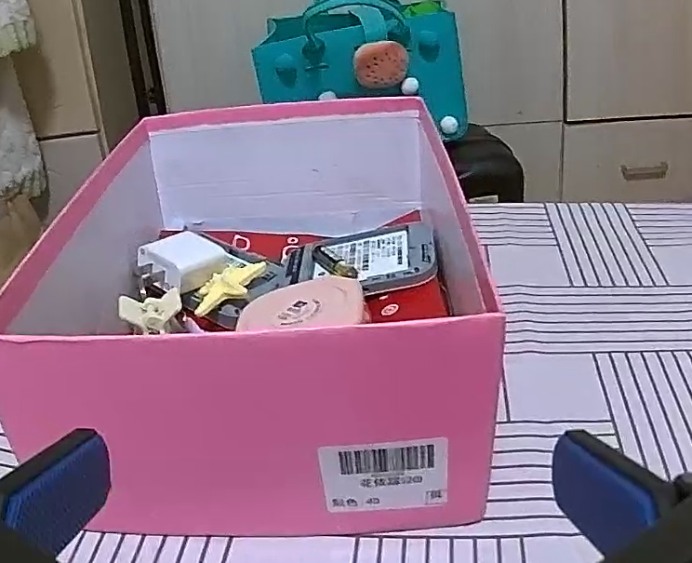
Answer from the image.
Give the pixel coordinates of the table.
(687, 333)

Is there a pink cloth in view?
No.

